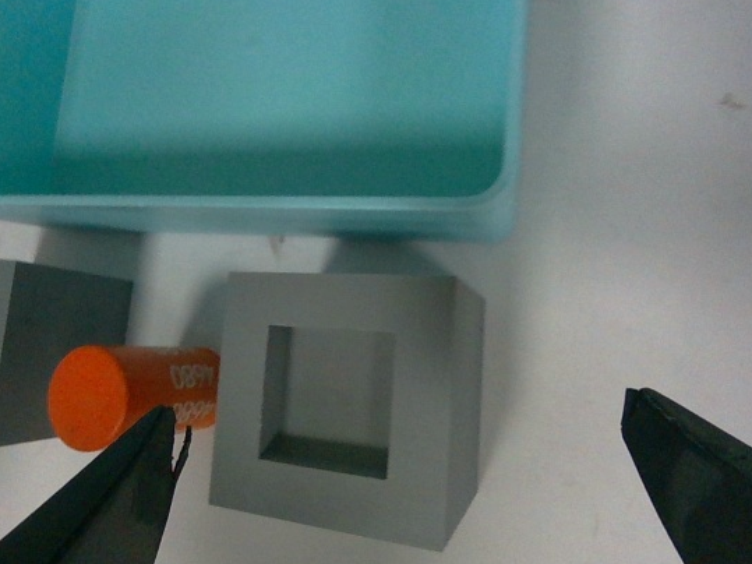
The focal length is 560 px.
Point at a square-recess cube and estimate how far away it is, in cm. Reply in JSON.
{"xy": [346, 489], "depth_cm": 18.8}
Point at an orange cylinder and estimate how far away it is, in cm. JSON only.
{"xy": [124, 392], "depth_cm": 23.4}
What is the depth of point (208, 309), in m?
0.318
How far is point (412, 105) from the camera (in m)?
0.284
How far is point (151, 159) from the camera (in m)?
0.343
